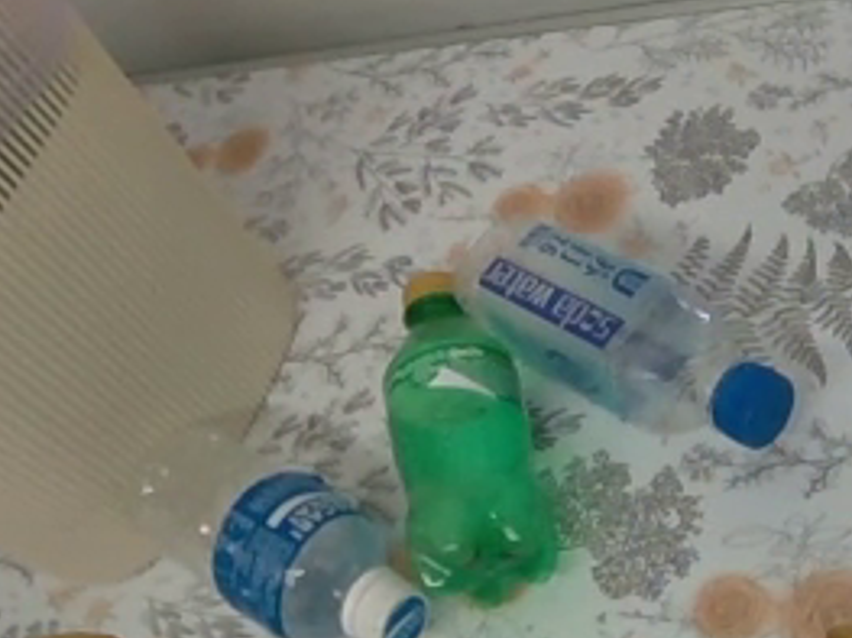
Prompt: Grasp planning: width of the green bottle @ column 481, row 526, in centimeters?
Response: Around 6.0 cm, I'd say.

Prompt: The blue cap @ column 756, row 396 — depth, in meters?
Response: Depth: 0.499 m.

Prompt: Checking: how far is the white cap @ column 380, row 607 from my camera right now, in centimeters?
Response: Roughly 50.9 cm from the viewpoint.

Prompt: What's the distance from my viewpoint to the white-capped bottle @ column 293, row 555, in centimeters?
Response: I'd say 52.2 cm.

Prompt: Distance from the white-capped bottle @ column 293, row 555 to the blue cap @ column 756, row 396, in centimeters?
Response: My estimate is 19.8 cm.

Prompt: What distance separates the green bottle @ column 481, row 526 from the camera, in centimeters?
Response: Its depth is about 50.3 cm.

